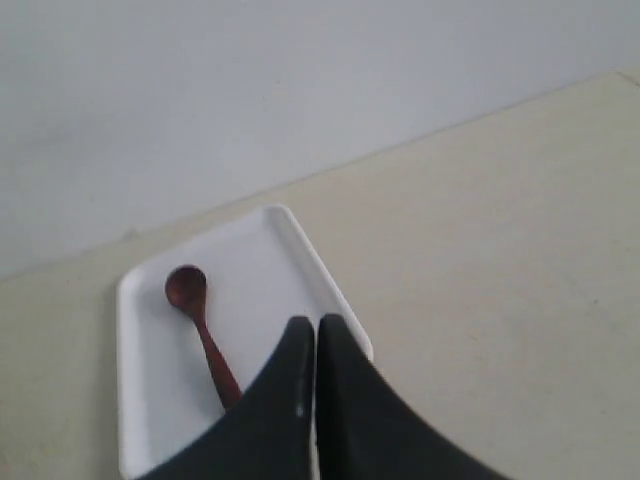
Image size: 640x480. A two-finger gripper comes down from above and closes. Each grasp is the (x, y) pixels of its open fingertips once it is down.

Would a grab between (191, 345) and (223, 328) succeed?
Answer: Yes

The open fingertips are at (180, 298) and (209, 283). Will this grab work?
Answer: No

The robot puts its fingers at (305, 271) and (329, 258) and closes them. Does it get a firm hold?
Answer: Yes

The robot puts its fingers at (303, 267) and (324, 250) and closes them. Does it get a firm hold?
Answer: Yes

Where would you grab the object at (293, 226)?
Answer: [[300, 268], [327, 250]]

